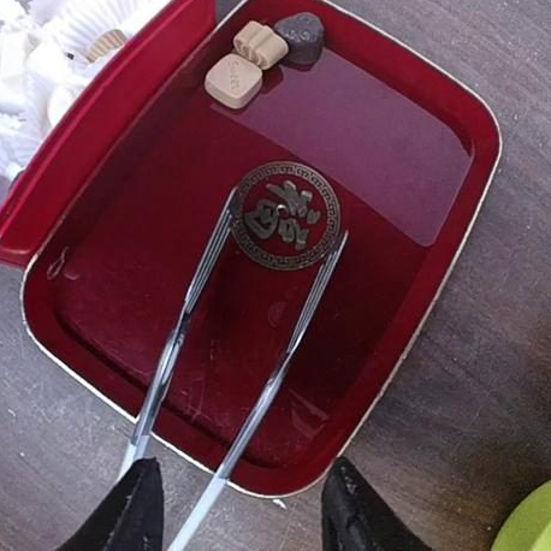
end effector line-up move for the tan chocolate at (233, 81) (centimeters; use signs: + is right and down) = (-0.3, -9.2)
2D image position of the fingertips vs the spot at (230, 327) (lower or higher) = lower
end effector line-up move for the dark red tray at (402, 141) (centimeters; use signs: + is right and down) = (8.9, -6.4)
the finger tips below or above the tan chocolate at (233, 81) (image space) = below
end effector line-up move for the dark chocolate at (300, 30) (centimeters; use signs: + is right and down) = (3.3, -12.2)
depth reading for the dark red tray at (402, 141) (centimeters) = 20.6
